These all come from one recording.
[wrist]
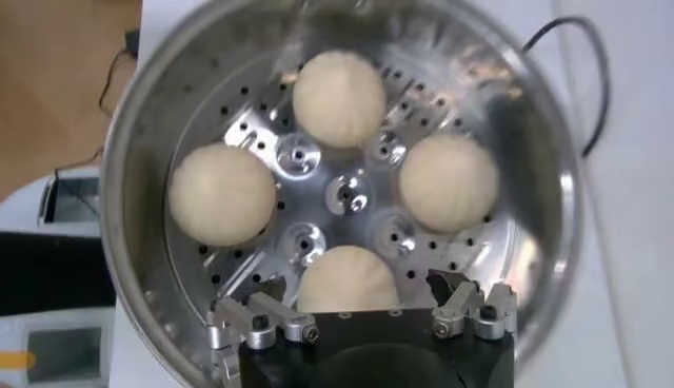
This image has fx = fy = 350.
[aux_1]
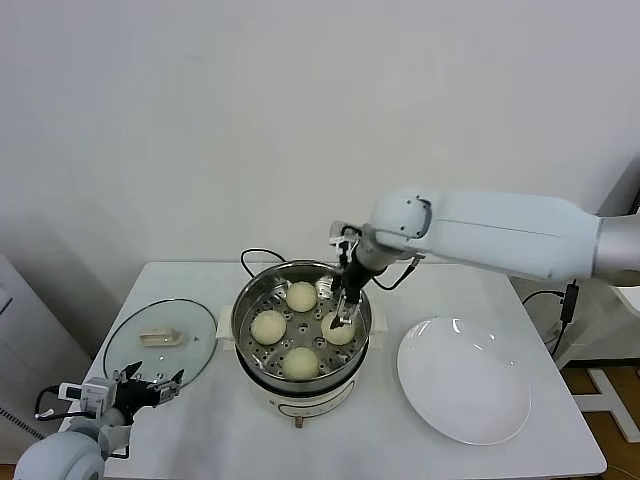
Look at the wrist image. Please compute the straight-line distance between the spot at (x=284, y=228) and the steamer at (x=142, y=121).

0.124 meters.

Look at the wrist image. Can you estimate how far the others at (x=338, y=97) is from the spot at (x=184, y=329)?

0.188 meters.

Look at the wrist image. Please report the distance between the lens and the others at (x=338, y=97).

0.255 meters.

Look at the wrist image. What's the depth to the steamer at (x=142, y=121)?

0.229 meters.

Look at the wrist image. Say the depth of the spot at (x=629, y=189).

0.453 meters.

